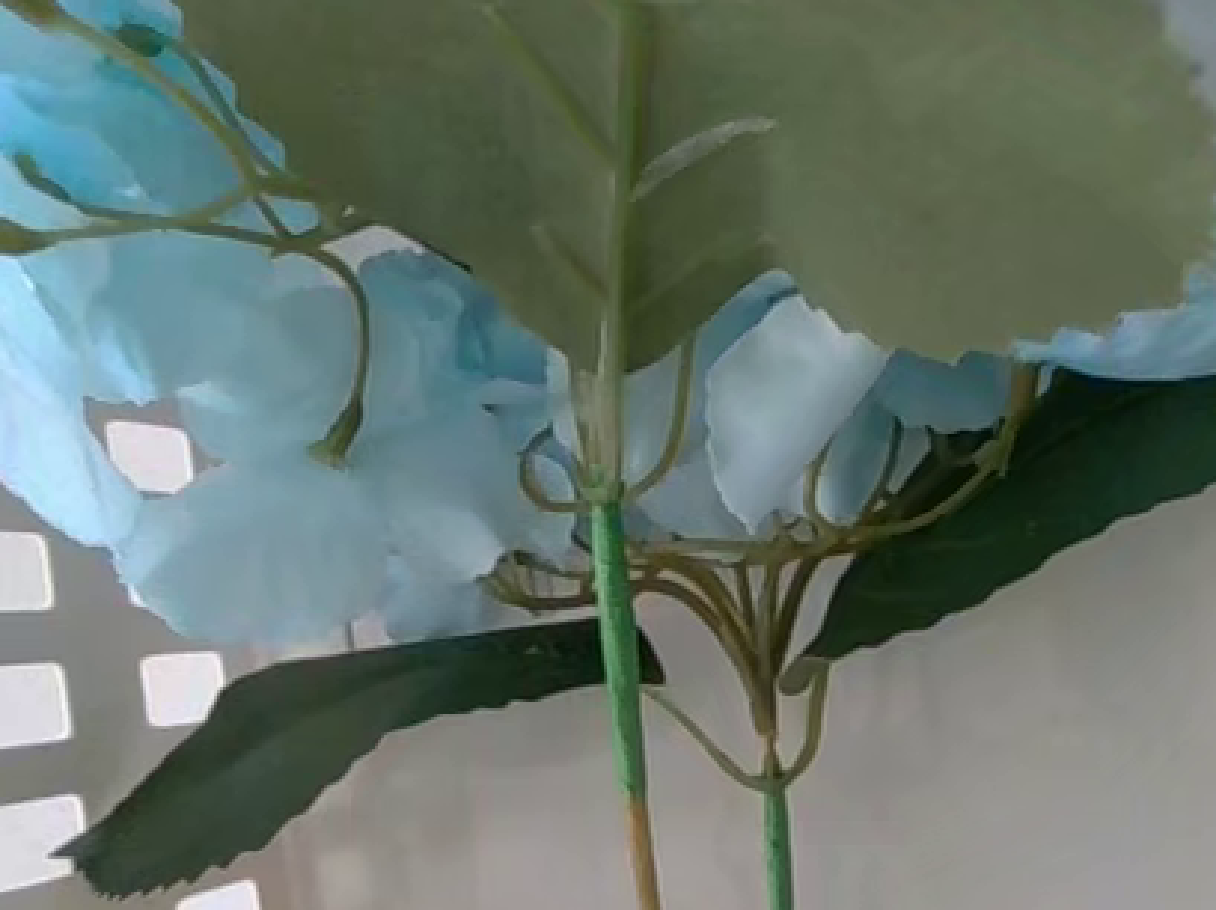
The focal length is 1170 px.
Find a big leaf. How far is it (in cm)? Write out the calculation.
Position in the image: (272, 747)
Edge pixels: (63, 855), (528, 628)
Apparent span = √((528 - 63)² + (855 - 628)²) = 517 px
Physical span ≈ 9.8 cm
Depth = focal length × physical span / apparent span = 1170 × 9.8 / 517 = 22.2 cm
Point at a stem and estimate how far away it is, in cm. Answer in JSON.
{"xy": [777, 801], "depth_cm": 21.0}
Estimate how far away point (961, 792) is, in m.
0.211
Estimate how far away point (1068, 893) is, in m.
0.204
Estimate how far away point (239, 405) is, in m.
0.162
